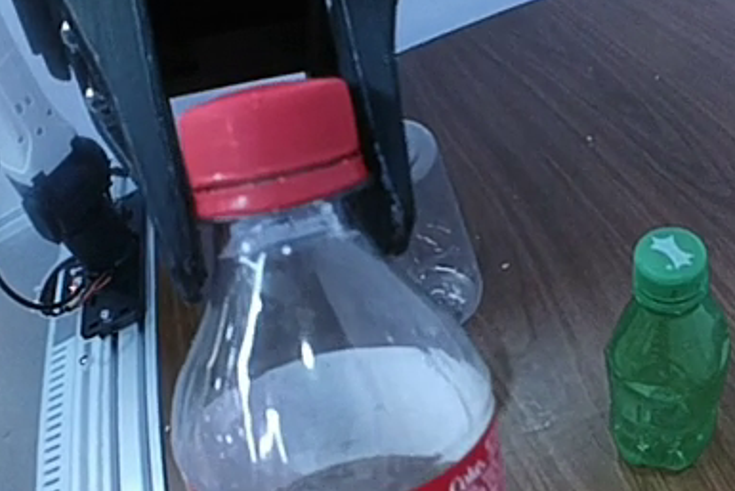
If the green cap at 671,256 and the red cap at 268,148 swapped places, would the green cap at 671,256 look smaller to the camera afterward?
(A) yes
(B) no

B

A lid slides in horizontally and hides the red cap at 268,148 only after hiding the green cap at 671,256. From which side of the image does it enter: right or left?
(A) right
(B) left

A

After rotating the picture half a turn, is the green bottle at 667,356 on the left or right of the red cap at 268,148?
(A) left
(B) right

A

To hold on to the green cap at 671,256 for as long as possible while panning, which way should the camera go, right or left?
(A) right
(B) left

A

If you pan a magnifier upward starting at the photo's bottom edge, which of the green cap at 671,256 or the red cap at 268,148 does it pass over first?
(A) the green cap
(B) the red cap

A

